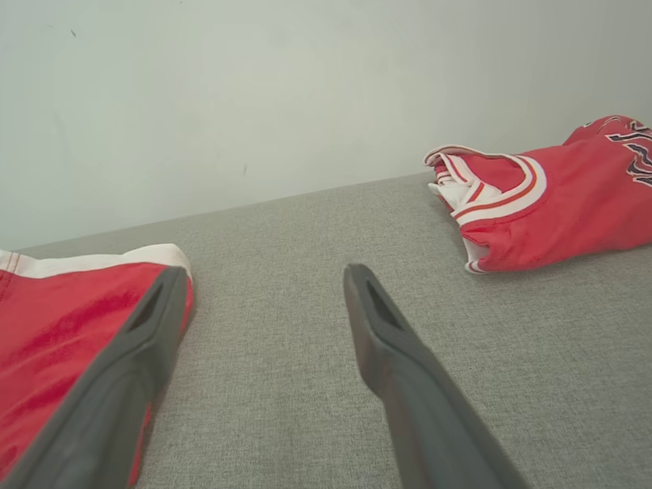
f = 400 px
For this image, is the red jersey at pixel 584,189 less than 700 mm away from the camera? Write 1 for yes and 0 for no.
1
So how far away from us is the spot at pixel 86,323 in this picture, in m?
The camera is 0.247 m from the spot at pixel 86,323.
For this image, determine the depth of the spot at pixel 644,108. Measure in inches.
24.2 in from the camera.
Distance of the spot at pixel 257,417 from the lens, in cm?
Approximately 20.7 cm.
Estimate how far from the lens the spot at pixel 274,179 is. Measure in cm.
Approximately 64.4 cm.
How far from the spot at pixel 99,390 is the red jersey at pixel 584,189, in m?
Roughly 0.328 m.
